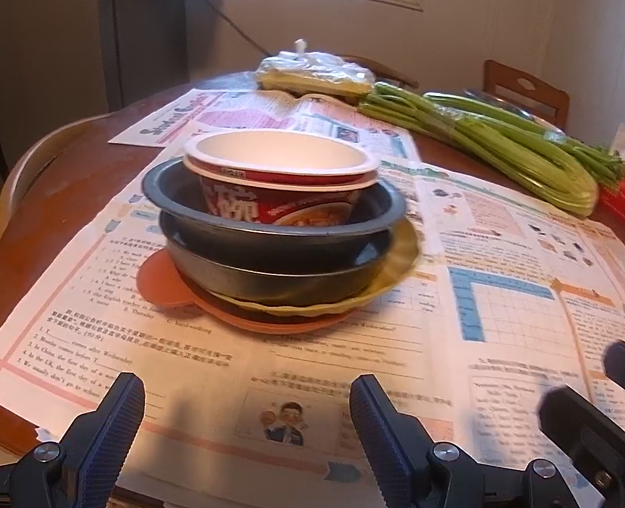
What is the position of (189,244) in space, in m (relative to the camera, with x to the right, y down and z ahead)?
(-0.056, -0.005, 0.159)

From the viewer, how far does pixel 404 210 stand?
18.5cm

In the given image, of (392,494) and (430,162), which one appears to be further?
(430,162)

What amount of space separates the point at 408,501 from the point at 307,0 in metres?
1.492

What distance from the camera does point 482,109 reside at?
0.566 m

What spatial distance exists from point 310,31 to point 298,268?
54.54 inches

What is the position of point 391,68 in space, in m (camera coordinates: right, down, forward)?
(0.344, -0.749, 1.308)

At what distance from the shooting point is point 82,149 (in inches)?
14.16

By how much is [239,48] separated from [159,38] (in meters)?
0.377

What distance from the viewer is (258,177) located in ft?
0.507

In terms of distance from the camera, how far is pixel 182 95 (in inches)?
21.72

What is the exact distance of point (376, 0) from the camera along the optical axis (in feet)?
3.737

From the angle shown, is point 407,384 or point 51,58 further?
point 51,58

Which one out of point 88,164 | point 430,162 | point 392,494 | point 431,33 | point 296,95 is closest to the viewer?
point 392,494

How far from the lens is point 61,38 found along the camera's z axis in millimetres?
622

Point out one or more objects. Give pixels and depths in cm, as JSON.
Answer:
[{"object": "red-and-white instant-noodle bowl", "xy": [280, 175], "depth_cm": 15.4}, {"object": "dark metal bowl", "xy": [275, 229], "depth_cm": 14.8}, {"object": "orange plate", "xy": [162, 281], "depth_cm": 18.2}, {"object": "yellow scalloped plate", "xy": [398, 258], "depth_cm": 18.5}]

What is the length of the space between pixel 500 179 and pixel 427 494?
47.9cm

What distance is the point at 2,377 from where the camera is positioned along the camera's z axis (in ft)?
0.439
